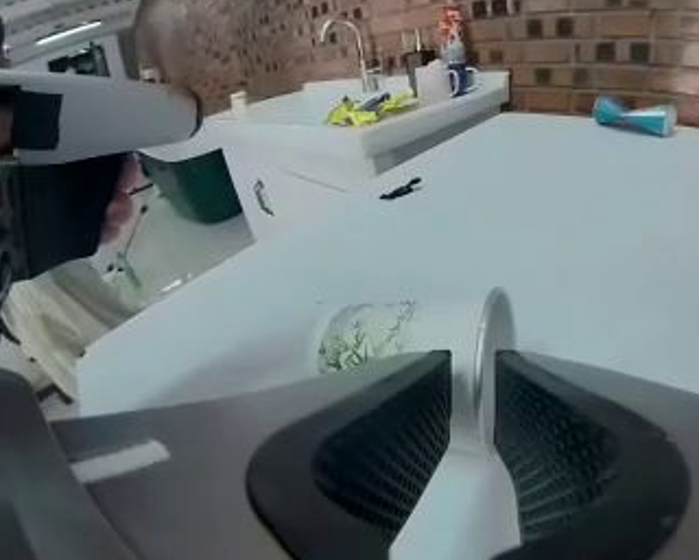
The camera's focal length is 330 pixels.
Question: what depth is pixel [420, 281] at
Give it in millimeters. Roughly is fine.
Answer: approximately 250 millimeters

Question: Measured from the camera, is pixel [330, 145] farther than pixel [333, 355]?
Answer: yep

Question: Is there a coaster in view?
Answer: nope

Question: Where in the image can you see any cup? Write "n/a" for anything that's not in the picture.
Answer: [378, 333]

